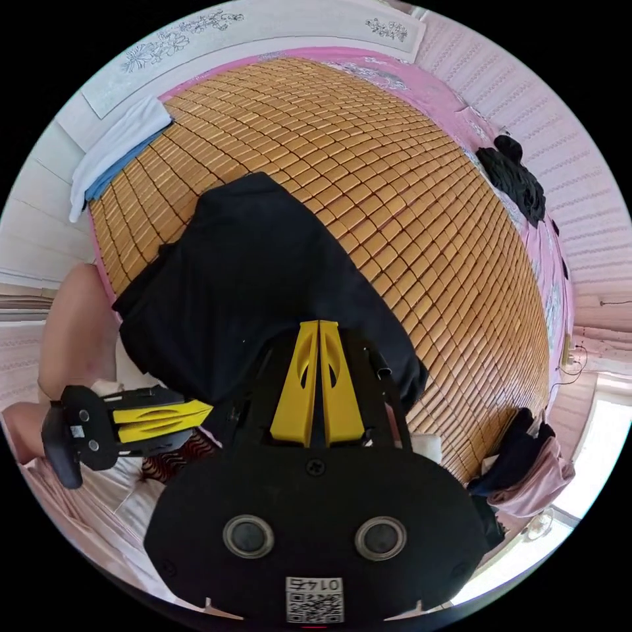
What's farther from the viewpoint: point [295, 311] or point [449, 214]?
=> Point [449, 214]
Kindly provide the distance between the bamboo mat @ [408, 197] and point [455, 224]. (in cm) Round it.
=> 9 cm
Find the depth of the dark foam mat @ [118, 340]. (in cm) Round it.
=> Not found
